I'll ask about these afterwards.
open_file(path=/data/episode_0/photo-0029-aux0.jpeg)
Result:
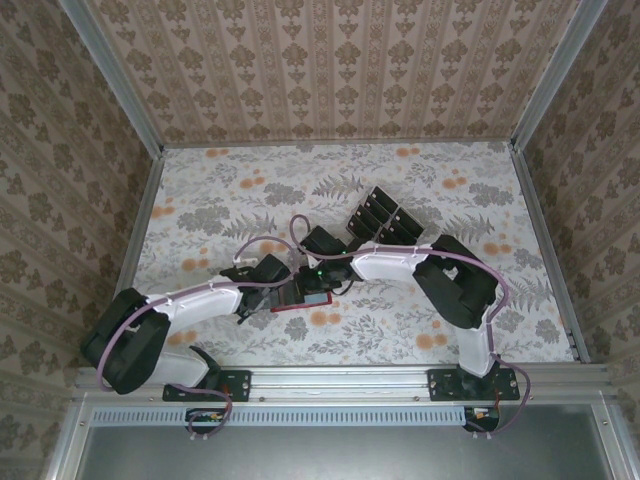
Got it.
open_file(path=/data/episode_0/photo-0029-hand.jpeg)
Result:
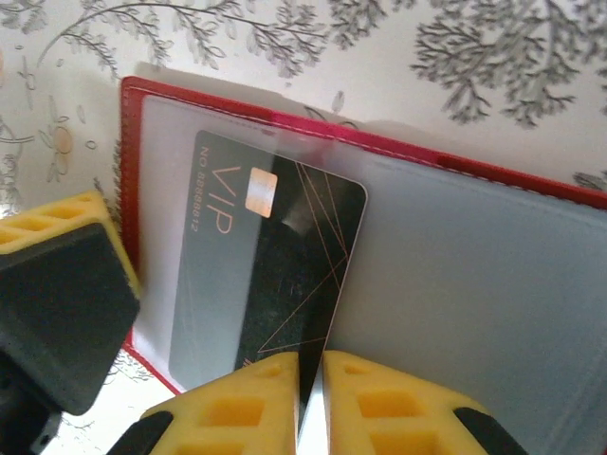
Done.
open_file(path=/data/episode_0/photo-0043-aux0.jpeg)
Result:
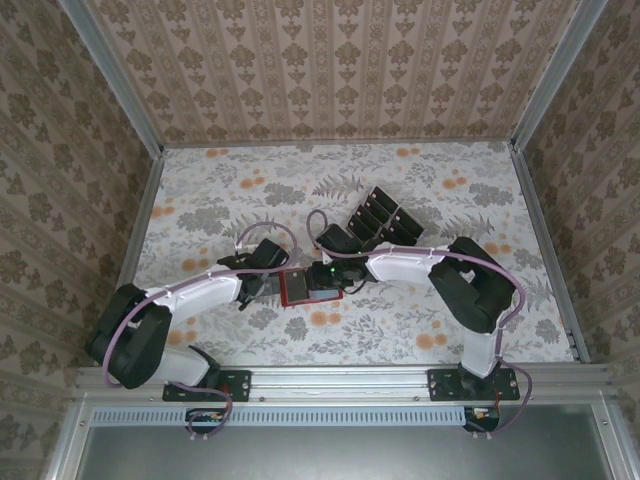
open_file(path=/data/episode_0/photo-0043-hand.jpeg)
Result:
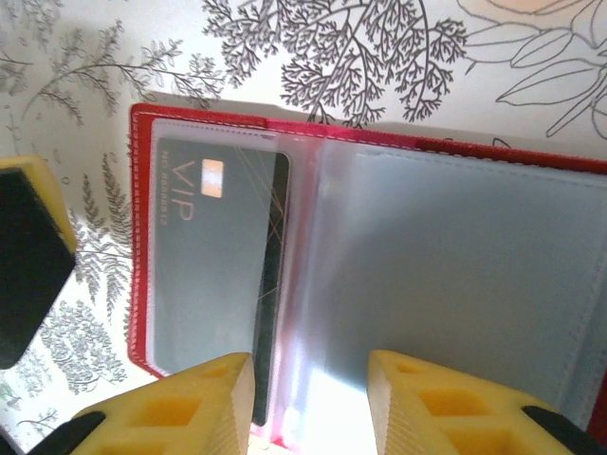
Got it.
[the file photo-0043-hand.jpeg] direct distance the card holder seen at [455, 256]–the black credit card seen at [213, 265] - 7.7 centimeters
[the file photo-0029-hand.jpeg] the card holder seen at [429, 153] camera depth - 8.1 centimeters
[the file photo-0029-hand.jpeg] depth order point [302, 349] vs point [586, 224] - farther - point [302, 349]
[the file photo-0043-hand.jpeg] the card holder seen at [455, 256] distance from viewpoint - 8.5 centimeters
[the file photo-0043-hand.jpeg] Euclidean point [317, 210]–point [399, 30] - 4.9 centimeters
